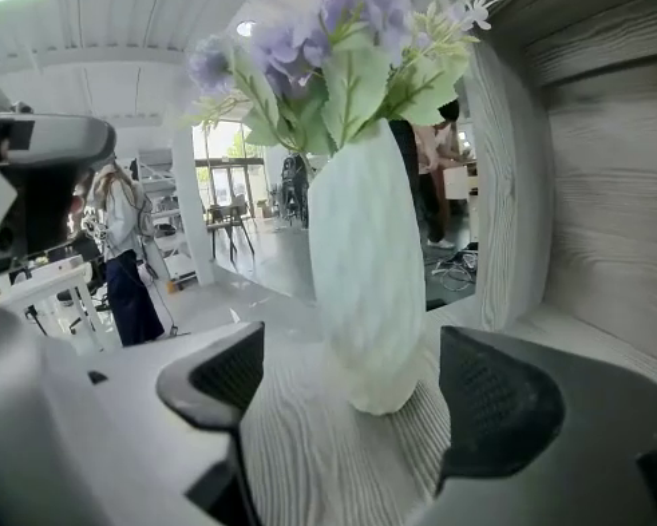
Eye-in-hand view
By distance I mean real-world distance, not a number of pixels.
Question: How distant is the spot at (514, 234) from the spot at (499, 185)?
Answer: around 0.056 meters

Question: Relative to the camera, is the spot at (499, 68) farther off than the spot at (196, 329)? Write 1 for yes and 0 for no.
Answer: 0

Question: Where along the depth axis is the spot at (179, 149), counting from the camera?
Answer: around 1.903 meters

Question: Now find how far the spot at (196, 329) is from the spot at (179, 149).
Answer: around 2.010 meters

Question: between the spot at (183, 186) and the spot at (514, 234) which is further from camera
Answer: the spot at (183, 186)

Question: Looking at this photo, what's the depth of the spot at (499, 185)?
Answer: around 0.133 meters

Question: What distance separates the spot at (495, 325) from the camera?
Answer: around 0.191 meters

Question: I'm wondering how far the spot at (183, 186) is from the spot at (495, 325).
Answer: around 2.847 meters

